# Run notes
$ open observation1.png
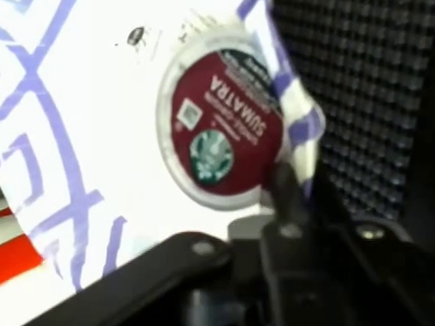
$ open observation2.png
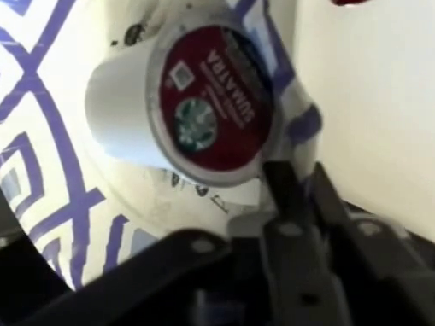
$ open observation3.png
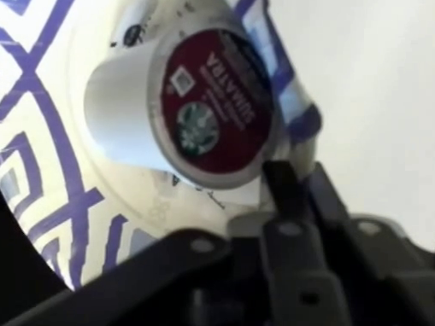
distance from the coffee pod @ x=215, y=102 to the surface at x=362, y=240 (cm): 6.9
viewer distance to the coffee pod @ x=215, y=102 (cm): 18.0
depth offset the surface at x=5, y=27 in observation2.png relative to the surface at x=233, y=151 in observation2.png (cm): 4.1
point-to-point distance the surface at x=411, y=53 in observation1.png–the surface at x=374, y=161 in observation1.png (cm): 3.3
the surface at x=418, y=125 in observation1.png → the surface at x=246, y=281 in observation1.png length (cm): 7.2
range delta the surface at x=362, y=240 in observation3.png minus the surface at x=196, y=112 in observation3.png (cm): -5.3
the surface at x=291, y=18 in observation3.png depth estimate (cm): 39.5
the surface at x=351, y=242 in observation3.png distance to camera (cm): 12.7
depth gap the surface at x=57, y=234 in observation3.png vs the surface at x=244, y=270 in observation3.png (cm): 10.5
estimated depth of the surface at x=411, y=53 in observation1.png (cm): 16.4
